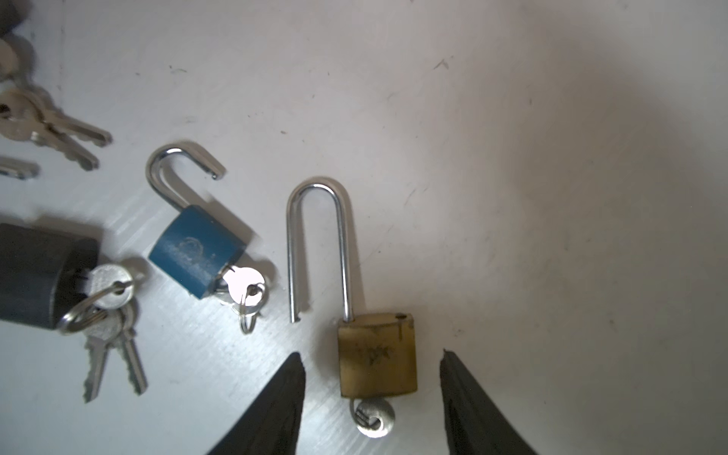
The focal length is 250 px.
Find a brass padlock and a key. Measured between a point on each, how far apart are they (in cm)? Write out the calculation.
Brass padlock: at (377, 357), depth ~ 9.6 cm
Key: at (125, 345), depth ~ 10.2 cm
Difference in the image plane ~ 10.1 cm
Depth difference = 10.2 - 9.6 = 0.6 cm
Distance = sqrt(difference in the image plane**2 + depth difference**2) = sqrt(10.1**2 + 0.6**2) = 10.1 cm
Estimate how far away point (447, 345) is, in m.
0.111
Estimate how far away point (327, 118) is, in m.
0.107
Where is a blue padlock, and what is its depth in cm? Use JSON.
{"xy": [195, 250], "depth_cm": 9.4}
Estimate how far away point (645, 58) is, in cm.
11.6
